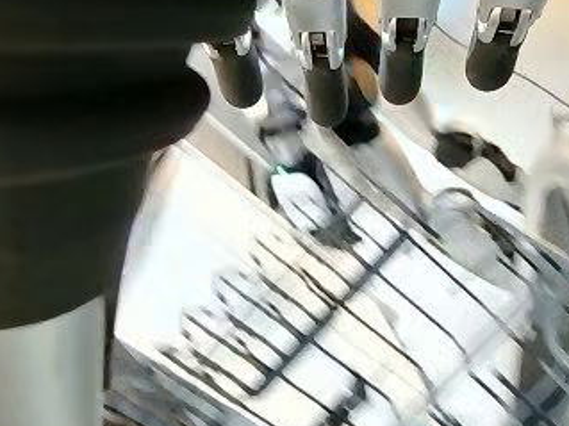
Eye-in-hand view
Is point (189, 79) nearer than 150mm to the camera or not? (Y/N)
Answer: Y.
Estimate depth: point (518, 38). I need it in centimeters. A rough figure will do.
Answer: 15cm.
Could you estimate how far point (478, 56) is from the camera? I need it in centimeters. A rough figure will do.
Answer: 16cm.
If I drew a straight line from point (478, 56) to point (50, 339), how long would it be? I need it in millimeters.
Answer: 137mm.
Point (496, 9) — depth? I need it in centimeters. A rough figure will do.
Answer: 14cm.
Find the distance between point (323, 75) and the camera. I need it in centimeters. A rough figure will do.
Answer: 17cm.
